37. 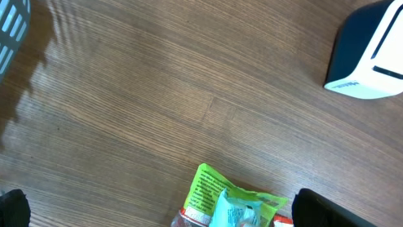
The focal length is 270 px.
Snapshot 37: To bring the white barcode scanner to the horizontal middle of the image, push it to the left.
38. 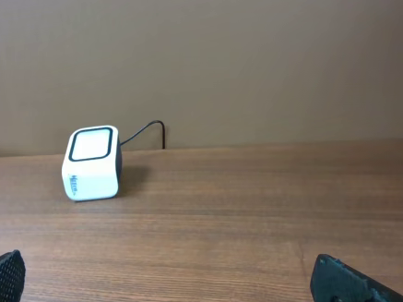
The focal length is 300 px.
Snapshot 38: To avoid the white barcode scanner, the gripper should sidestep right.
